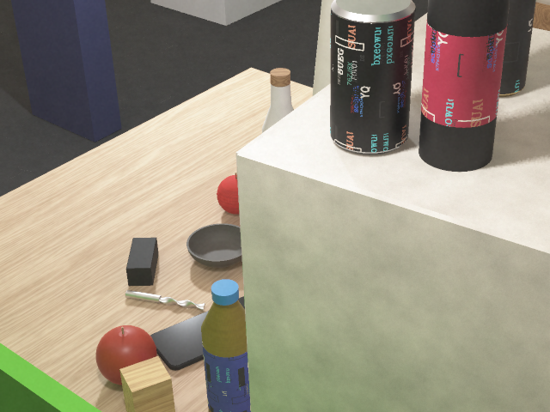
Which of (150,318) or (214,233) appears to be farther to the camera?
(214,233)

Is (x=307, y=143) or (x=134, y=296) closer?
(x=307, y=143)

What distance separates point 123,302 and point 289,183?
0.611 metres

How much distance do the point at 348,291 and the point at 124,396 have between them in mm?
445

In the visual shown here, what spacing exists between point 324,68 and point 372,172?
0.432 meters

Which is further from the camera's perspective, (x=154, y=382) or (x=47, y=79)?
(x=47, y=79)

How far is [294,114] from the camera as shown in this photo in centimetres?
84.4

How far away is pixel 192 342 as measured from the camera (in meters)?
1.227

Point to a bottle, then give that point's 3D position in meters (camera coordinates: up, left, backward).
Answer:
(226, 350), at (-0.160, 0.054, -1.044)

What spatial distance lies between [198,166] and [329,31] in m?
0.544

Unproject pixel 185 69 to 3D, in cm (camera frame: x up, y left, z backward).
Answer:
(53.7, 35.2, -369.8)

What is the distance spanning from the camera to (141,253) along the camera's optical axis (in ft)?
4.451

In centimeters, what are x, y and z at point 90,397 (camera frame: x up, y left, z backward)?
(-23.6, 22.6, -115.9)

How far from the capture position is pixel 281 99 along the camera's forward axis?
1.398 meters

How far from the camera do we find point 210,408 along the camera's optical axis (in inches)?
43.70

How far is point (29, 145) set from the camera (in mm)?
3213

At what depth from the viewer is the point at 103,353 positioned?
114.3 centimetres

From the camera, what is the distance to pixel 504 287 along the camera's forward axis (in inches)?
27.26
